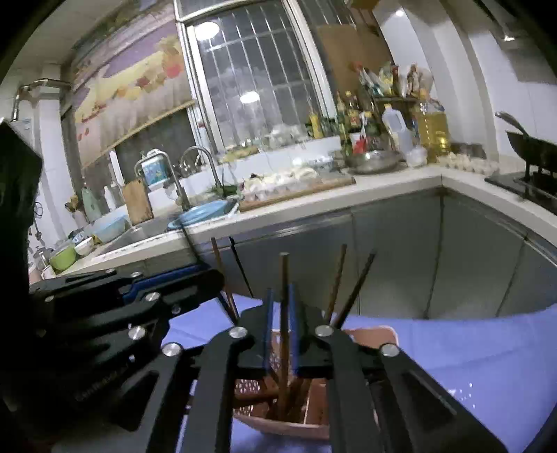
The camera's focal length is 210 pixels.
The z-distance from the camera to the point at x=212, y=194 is 107 centimeters.
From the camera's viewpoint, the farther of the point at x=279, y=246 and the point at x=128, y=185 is the point at x=128, y=185.
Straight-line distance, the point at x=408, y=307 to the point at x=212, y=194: 112 centimeters.
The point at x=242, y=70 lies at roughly 105 centimeters from the camera.
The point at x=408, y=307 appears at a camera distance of 82 centimeters.
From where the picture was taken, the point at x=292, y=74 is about 107 centimeters away.
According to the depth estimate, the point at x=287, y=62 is 103 centimeters from the camera.
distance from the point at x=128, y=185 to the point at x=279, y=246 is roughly 110 centimeters
